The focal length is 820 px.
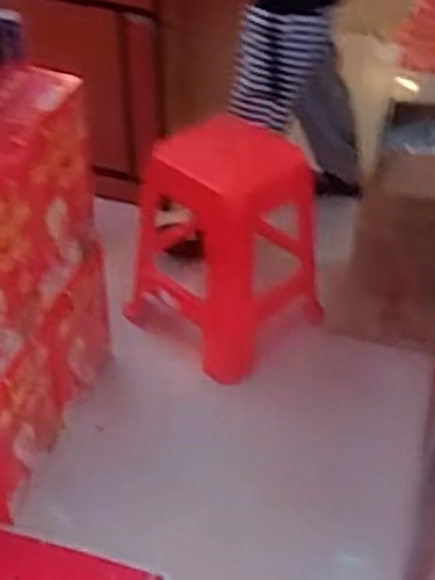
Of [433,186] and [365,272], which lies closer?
[433,186]

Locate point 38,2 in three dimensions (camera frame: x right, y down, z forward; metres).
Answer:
(-0.431, -0.702, 2.163)

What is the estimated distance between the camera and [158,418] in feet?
6.622

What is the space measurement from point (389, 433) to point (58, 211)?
878 mm

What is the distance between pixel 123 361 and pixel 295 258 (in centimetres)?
51.1

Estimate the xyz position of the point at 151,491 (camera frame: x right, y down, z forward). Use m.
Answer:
(-0.157, 0.495, 2.007)

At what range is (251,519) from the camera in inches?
75.99

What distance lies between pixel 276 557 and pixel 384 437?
1.246ft

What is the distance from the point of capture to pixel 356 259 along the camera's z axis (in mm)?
2125

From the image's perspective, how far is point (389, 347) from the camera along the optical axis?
6.797ft

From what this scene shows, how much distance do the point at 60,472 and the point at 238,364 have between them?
19.63 inches

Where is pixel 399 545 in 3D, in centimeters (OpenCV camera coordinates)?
(41.1, 57.9, 178.3)

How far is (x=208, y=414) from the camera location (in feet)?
6.560

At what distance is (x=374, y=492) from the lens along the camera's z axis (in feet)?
6.072

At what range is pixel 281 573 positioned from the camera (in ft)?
6.121

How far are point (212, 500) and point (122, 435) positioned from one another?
0.895 feet

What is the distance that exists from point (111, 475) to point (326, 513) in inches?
20.93

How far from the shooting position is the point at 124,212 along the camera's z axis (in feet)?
8.225

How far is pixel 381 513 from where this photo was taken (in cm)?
183.1
